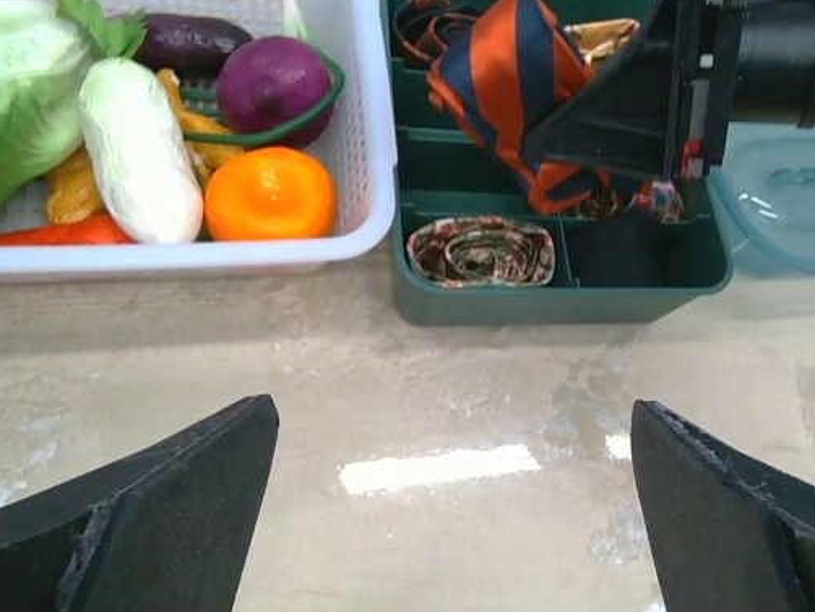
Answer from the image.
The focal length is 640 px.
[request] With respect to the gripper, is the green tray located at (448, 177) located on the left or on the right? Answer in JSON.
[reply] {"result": "left"}
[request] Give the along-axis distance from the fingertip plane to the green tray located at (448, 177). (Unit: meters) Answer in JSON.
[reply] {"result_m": 0.319}
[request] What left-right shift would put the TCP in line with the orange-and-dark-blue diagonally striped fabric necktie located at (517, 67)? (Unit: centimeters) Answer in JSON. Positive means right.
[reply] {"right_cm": 2.5}
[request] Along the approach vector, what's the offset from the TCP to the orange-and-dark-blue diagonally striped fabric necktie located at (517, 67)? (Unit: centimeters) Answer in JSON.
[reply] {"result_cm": 21.8}
